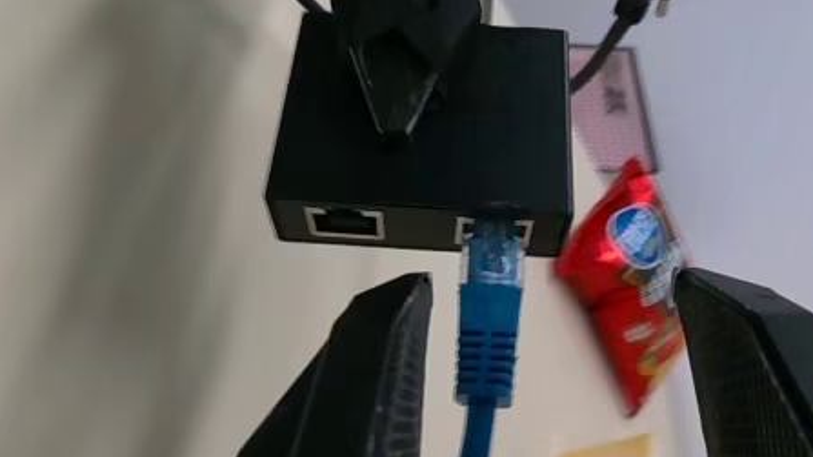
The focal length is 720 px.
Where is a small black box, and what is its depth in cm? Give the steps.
Pixel: (488, 152)
Opposite edges: (281, 126), (569, 143)
Apparent span = √((569 − 281)² + (143 − 126)²) = 289 px
Actual span ≈ 5.4 cm
Depth = focal length × actual span ÷ apparent span = 720 × 5.4 ÷ 289 = 13.5 cm
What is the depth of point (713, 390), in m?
0.087
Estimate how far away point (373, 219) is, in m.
0.131
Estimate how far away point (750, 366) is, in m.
0.074
